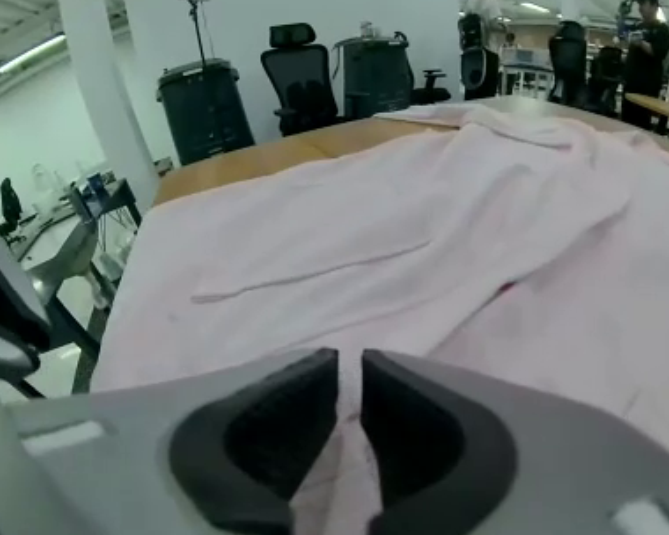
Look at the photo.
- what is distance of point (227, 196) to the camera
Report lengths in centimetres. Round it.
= 28
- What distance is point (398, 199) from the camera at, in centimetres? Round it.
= 24
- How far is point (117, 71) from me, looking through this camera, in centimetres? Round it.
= 112
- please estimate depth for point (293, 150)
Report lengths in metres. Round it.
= 0.41
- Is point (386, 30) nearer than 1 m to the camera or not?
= No
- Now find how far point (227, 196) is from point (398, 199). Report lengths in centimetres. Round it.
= 19
